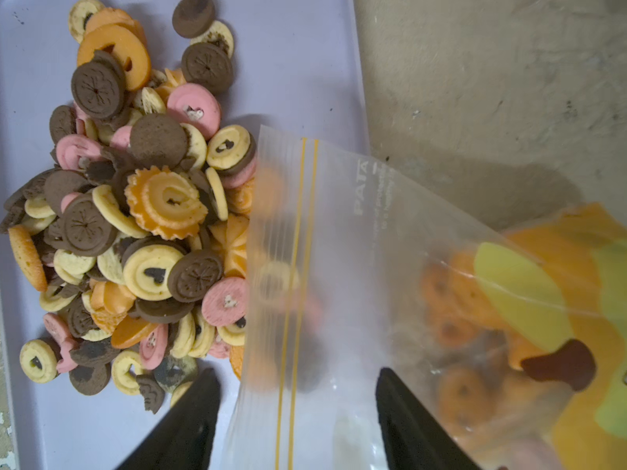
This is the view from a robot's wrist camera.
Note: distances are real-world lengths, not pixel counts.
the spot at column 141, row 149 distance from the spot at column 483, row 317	0.20 meters
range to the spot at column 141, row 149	0.14 meters
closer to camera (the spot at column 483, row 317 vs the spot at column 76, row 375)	The spot at column 483, row 317
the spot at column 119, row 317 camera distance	0.16 meters
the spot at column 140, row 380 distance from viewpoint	0.17 meters
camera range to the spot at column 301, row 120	0.17 meters
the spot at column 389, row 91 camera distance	0.17 meters
